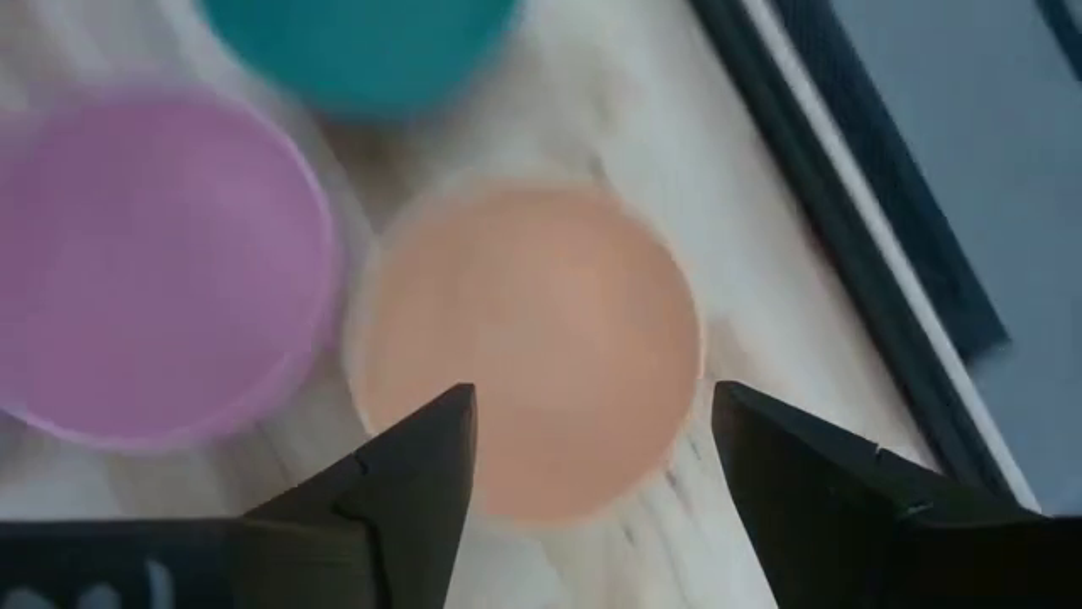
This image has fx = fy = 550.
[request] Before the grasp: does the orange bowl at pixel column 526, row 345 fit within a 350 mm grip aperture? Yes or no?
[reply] Yes.
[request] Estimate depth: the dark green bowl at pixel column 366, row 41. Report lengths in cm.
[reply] About 30.6 cm.
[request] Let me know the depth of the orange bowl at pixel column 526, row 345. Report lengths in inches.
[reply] About 12.1 in.
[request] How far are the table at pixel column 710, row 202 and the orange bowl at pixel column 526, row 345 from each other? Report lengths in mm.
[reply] About 138 mm.
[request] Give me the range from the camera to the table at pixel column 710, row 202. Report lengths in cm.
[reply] About 32.4 cm.
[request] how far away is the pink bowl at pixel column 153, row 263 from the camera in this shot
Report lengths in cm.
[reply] About 27.9 cm.
